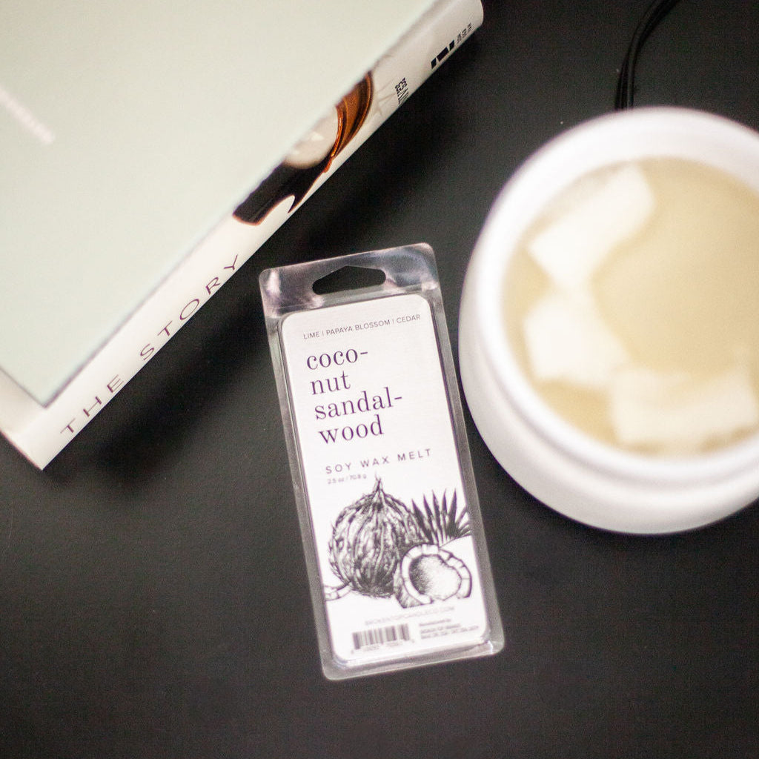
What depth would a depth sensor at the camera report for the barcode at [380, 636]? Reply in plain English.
About 443 mm from the camera.
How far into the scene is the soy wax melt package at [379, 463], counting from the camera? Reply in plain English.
Approximately 445 mm.
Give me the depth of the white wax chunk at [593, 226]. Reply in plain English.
Approximately 379 mm.
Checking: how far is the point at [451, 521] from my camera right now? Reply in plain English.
Roughly 445 mm from the viewpoint.
